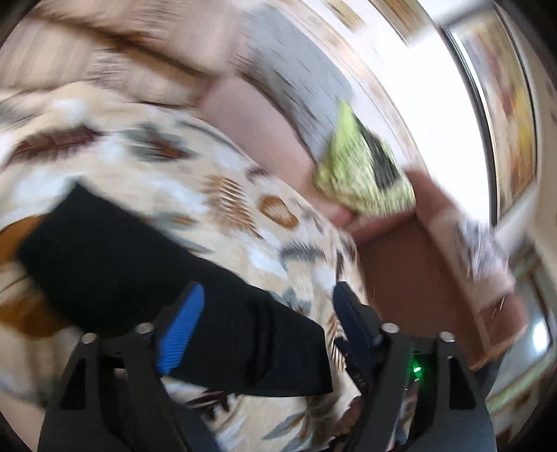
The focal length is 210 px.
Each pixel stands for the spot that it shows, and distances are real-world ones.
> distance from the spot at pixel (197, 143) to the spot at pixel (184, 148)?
6 centimeters.
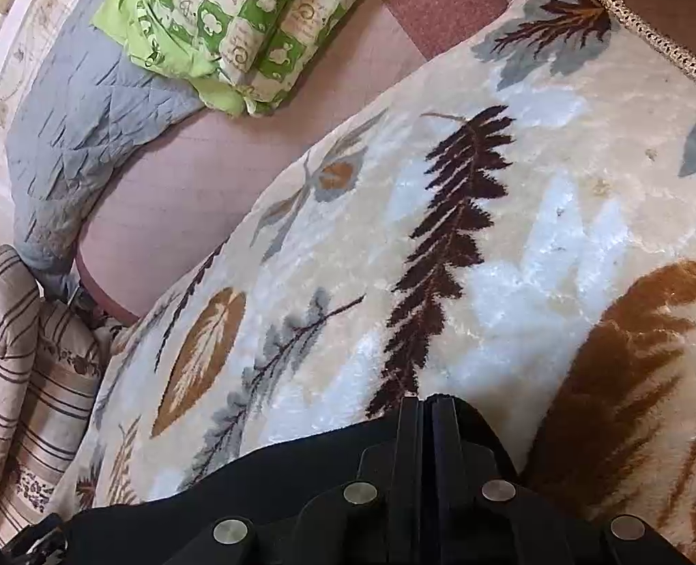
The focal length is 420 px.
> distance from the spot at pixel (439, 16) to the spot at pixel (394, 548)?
42 centimeters.
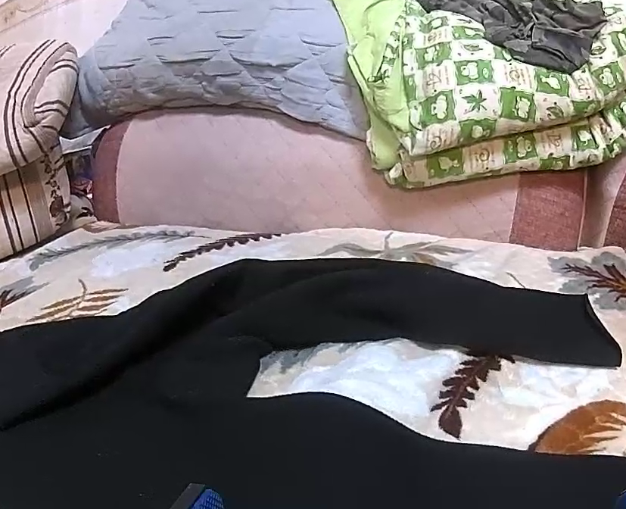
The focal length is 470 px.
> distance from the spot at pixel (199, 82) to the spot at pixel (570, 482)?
68 centimeters.
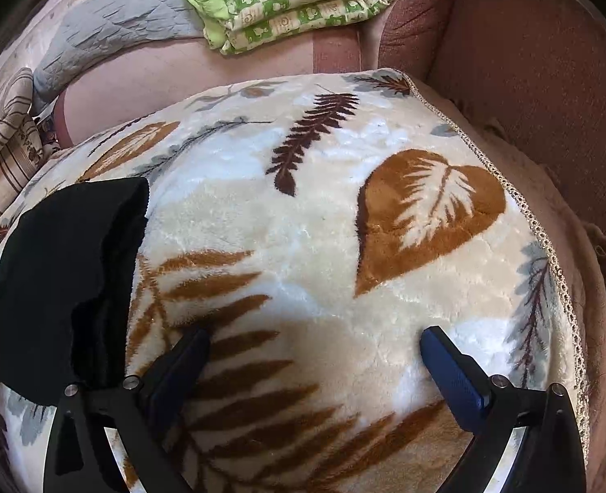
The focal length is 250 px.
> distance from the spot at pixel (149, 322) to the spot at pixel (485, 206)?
23 centimeters.
